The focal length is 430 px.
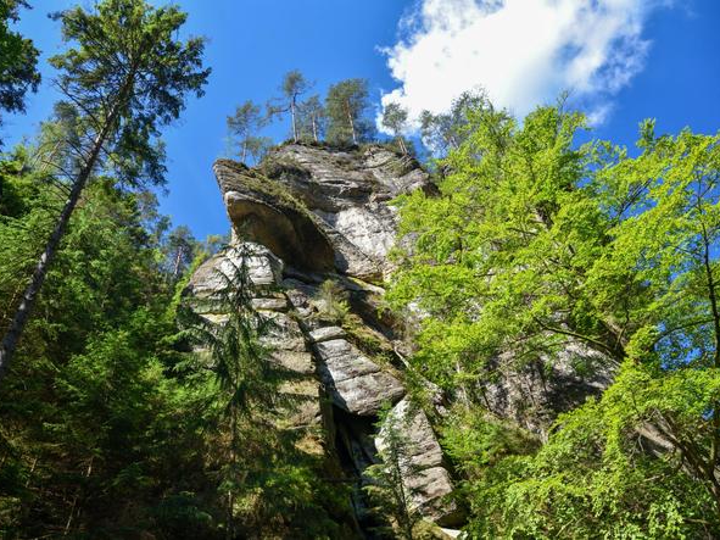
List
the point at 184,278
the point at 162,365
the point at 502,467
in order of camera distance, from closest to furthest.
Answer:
the point at 502,467, the point at 162,365, the point at 184,278

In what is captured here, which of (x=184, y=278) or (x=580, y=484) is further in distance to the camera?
(x=184, y=278)

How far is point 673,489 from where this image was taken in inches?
277

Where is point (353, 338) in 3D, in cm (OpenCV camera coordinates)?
(-25, 274, 1711)

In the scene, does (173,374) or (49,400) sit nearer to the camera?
(49,400)

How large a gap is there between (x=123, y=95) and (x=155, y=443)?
8288 millimetres

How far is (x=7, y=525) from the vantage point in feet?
21.6

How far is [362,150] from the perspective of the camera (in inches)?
1454

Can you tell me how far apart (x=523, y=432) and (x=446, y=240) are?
28.6 feet

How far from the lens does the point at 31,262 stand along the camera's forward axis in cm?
853

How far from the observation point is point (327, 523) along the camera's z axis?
26.8 feet

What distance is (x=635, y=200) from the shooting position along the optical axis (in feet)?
26.7

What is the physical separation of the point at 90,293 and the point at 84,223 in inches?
72.7

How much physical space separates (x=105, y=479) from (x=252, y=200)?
14878 millimetres

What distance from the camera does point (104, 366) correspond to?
8239 millimetres

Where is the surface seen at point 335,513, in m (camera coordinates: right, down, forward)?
(-0.58, 5.75, 10.04)

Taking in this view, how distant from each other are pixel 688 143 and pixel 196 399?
10189 millimetres

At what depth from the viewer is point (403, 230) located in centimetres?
1130

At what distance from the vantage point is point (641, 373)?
5.76m

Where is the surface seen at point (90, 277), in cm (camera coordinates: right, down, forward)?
(-750, 20, 1166)

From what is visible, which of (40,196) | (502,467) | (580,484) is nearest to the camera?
(580,484)

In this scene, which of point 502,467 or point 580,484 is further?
point 502,467

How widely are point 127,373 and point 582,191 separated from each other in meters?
9.78
